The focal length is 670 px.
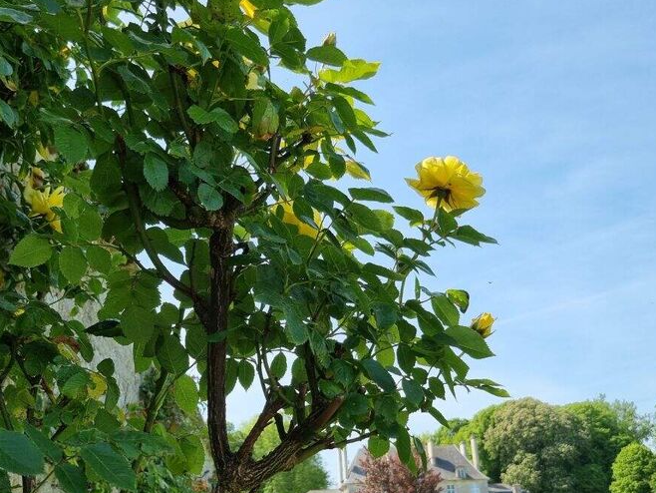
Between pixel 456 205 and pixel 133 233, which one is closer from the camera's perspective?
pixel 133 233

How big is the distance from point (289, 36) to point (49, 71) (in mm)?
857

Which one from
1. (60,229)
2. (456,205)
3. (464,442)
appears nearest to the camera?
(456,205)

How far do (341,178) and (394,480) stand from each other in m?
17.8

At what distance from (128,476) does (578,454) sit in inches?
1885

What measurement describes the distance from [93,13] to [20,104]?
2.21 feet

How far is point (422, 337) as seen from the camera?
1.14 metres

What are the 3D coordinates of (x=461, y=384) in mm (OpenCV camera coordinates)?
(232, 244, 1194)

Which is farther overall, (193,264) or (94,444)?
(193,264)

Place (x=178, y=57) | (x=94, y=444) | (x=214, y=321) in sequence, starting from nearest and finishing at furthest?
(x=94, y=444), (x=178, y=57), (x=214, y=321)

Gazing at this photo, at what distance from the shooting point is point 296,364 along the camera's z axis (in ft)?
3.93

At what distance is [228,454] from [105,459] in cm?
44

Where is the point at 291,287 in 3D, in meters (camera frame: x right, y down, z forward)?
(-0.06, 0.06, 1.00)

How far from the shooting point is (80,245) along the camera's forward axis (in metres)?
1.19

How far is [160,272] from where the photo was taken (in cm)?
106

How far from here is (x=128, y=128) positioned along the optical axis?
974mm

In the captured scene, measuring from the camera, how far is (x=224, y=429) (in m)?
1.06

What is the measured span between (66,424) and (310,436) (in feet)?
1.79

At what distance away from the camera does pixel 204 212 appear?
105 cm

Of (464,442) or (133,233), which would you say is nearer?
(133,233)

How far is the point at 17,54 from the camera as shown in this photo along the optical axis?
4.97 feet

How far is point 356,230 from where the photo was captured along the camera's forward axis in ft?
3.50

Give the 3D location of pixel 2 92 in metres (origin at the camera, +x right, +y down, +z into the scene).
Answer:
(-0.78, -0.37, 1.57)
